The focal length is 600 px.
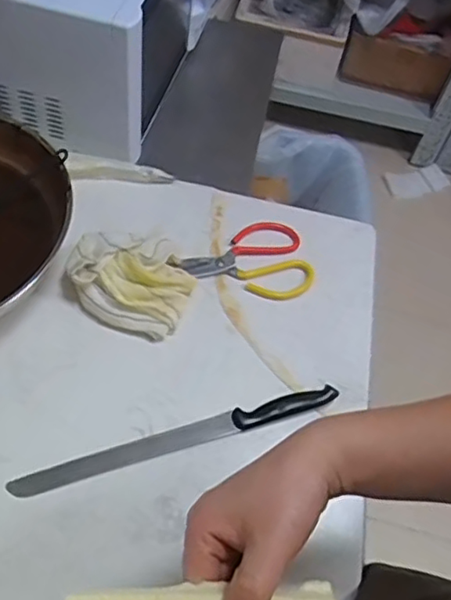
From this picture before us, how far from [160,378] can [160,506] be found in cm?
14.4

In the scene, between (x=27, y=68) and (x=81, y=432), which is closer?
(x=81, y=432)

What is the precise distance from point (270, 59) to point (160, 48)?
0.848ft

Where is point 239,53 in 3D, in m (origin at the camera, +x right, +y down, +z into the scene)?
(0.028, -0.482, 1.143)

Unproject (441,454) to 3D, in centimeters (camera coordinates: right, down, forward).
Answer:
(14.3, 10.1, 41.7)

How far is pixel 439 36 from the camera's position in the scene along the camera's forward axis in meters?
1.849

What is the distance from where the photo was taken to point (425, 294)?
6.191 feet

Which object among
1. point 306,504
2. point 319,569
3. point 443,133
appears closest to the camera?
point 306,504

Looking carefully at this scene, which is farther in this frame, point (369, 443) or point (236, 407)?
point (236, 407)

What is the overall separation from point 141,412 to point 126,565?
158 mm

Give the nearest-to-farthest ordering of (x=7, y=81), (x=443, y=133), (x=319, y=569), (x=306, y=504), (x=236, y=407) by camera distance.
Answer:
(x=306, y=504)
(x=319, y=569)
(x=236, y=407)
(x=7, y=81)
(x=443, y=133)

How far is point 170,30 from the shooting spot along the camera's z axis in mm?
1014

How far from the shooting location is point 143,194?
0.848 meters

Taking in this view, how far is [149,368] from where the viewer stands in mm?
729

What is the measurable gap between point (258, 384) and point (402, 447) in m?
0.318

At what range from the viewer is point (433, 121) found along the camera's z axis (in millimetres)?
1998

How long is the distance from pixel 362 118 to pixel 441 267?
57.7 cm

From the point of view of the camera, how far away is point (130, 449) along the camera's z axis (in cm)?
67.3

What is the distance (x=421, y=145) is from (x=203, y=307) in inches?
62.72

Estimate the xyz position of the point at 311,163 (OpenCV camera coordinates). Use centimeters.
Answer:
(19.7, -31.6, 137.6)

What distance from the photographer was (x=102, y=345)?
73.9 centimetres

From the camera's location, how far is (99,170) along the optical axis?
0.855 meters
